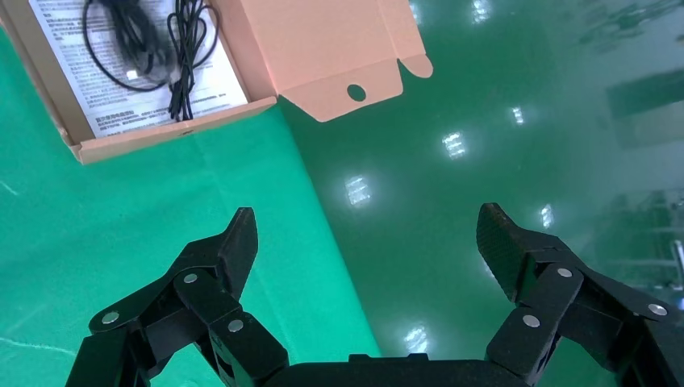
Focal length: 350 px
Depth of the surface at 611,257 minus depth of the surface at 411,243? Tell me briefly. It's 0.211 meters deeper.
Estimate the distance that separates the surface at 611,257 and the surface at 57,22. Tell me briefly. Somewhere around 0.916 meters.
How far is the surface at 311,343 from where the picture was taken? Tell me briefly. The surface at 311,343 sits about 0.402 meters away.
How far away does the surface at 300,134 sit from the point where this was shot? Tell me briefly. Depth: 0.419 meters.
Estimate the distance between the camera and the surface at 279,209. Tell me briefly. Roughly 0.400 meters from the viewpoint.
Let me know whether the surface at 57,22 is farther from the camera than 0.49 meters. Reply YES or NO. NO
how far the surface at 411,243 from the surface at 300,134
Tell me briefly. About 0.211 meters apart.
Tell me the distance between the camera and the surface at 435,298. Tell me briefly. The depth is 0.496 meters.
